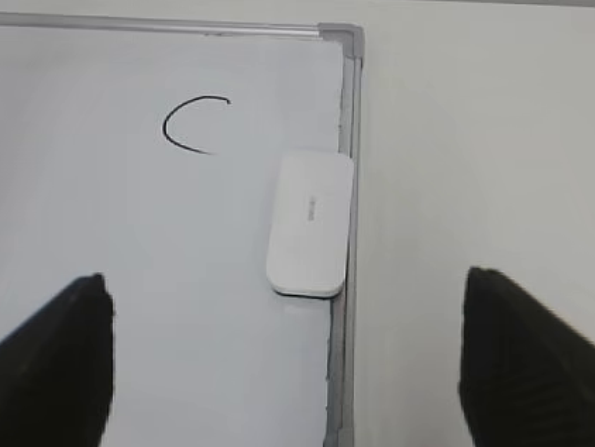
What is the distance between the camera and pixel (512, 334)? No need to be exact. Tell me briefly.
The camera is 0.10 m from pixel (512, 334).
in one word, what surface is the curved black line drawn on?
whiteboard
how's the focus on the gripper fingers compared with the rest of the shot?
the dark fingers at the edges are blurry, while the rest of the scene is a bit sharper.
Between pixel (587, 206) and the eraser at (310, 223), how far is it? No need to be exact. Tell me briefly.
Looks like 0.24 m.
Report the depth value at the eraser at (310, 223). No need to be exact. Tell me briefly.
About 0.55 m from the camera.
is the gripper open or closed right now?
it's wide open
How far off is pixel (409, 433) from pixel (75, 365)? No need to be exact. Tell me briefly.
Roughly 0.43 m in a straight line.
